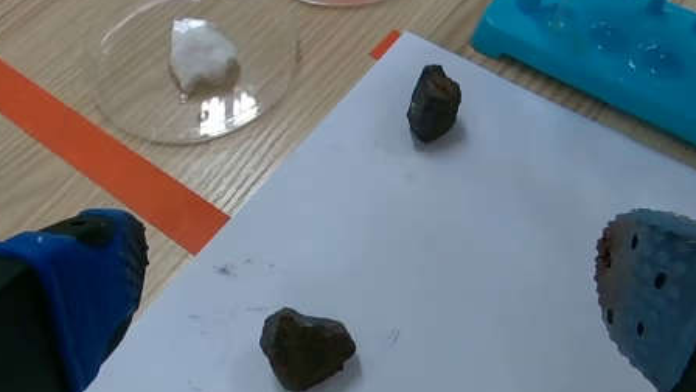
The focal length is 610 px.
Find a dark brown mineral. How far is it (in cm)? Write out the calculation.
Position in the image: (306, 350)
Opposite edges: (270, 362), (341, 323)
Apparent size = sqrt((341 - 270)**2 + (362 - 323)**2) = 81 px
Actual size ~ 2.4 cm
Distance = focal length * actual size / apparent size = 610 * 2.4 / 81 = 18.1 cm
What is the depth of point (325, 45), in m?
0.267
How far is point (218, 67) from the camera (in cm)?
25.2
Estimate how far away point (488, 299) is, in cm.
20.5
